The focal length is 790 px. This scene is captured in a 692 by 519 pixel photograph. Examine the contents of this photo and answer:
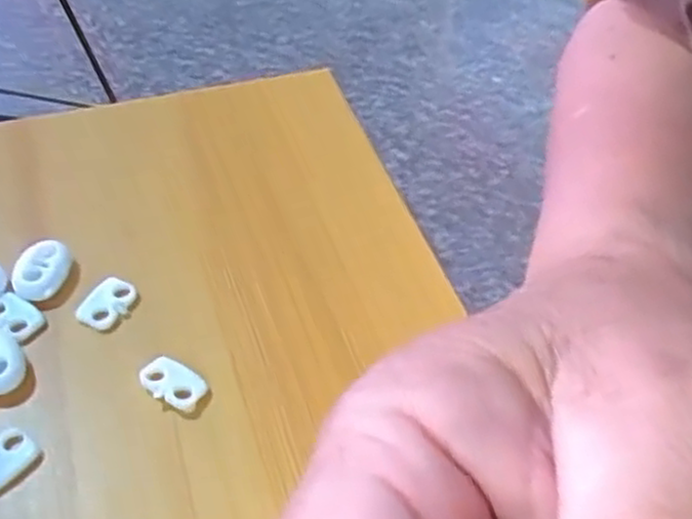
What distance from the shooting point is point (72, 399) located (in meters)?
0.22

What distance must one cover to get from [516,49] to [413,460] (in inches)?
52.10

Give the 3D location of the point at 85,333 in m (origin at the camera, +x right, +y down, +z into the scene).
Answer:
(-0.077, 0.022, 0.231)

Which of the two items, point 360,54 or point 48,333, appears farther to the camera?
point 360,54

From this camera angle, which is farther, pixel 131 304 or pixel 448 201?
pixel 448 201

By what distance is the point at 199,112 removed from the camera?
0.33 m

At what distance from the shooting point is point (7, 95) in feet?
3.92

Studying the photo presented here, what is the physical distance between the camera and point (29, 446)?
0.20 meters

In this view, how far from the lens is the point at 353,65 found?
130.5 cm

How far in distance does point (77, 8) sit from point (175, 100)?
132.7 centimetres

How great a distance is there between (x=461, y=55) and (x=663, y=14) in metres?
1.12

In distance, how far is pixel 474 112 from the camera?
1.24 m

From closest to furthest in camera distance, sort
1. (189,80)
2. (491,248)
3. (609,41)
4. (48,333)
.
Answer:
(48,333) → (609,41) → (491,248) → (189,80)

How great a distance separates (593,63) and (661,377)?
0.18 metres

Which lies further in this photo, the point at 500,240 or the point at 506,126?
the point at 506,126

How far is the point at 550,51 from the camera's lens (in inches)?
54.10

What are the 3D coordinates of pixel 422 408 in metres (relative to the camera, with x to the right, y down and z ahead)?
(0.011, 0.020, 0.110)

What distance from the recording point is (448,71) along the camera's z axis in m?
1.32

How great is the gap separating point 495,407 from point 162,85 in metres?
1.27

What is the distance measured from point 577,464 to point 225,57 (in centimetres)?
132.1

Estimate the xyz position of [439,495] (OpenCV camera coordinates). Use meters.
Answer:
(0.012, 0.030, 0.102)

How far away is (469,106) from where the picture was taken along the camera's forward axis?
49.14 inches

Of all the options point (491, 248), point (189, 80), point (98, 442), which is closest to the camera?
point (98, 442)
